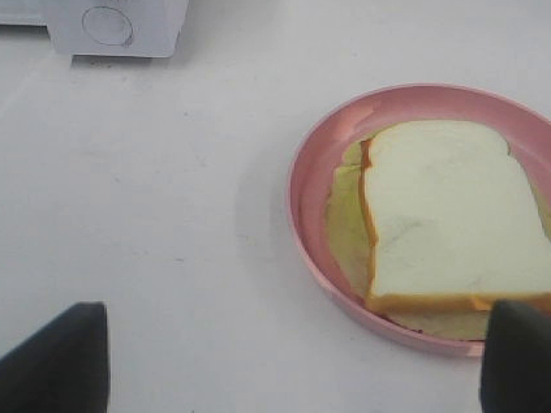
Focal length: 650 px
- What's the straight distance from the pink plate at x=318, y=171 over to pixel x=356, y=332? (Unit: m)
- 0.119 m
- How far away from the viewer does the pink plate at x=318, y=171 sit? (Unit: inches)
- 17.8 in
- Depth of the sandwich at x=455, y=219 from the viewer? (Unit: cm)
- 37.7 cm
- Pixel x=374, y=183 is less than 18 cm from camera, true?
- No
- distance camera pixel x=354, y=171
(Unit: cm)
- 43.2 cm
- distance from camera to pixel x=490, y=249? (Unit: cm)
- 36.5 cm
